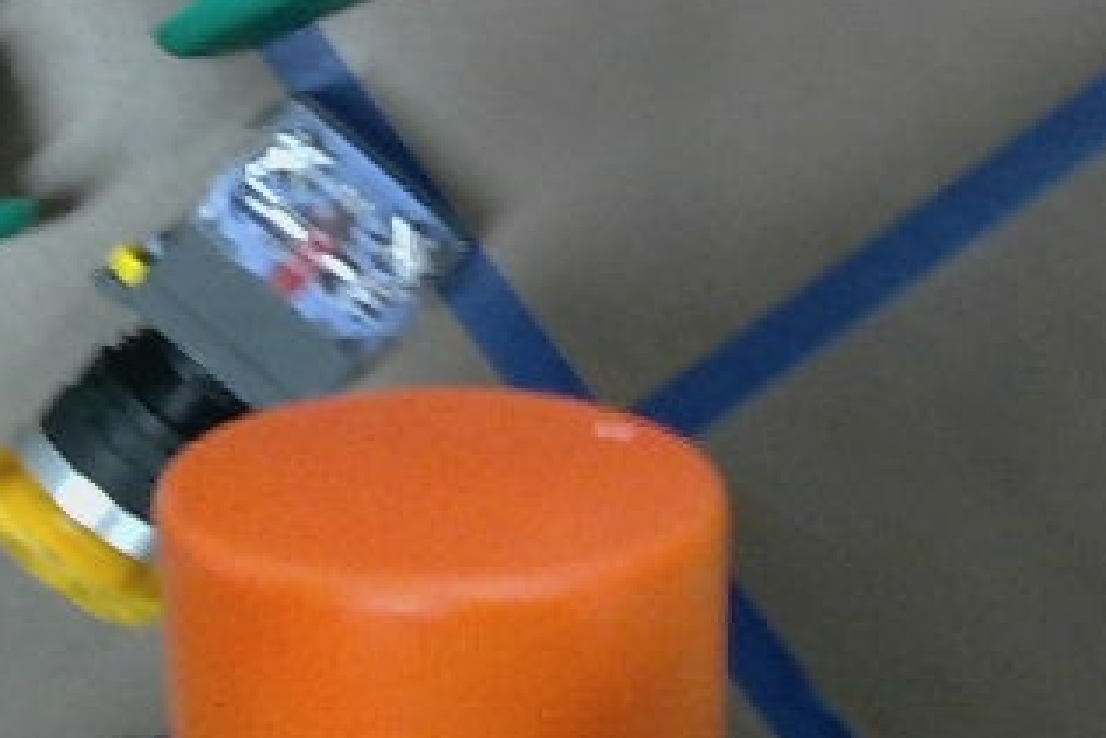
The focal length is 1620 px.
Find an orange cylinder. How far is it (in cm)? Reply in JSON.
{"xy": [446, 606], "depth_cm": 11.8}
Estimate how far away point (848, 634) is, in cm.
26.0
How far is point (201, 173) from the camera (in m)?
0.256
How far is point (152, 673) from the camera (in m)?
0.265
